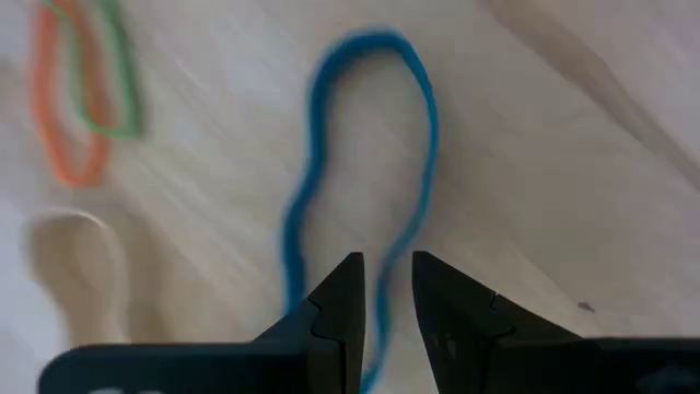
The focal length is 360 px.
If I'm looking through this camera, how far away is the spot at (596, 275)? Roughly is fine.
11 cm
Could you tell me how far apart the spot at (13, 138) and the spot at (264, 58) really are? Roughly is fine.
13 cm
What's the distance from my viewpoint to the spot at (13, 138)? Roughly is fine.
16 cm
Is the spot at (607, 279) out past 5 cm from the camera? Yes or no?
Yes
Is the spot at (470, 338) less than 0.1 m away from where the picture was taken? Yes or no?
Yes
